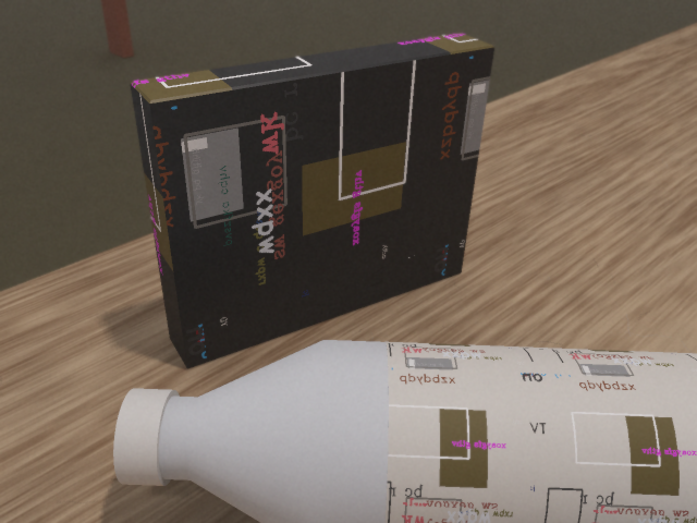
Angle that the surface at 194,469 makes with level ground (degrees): 82
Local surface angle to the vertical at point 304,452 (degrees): 40
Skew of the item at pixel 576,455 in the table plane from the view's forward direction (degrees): 90
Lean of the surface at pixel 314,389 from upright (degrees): 62
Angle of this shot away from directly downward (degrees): 56
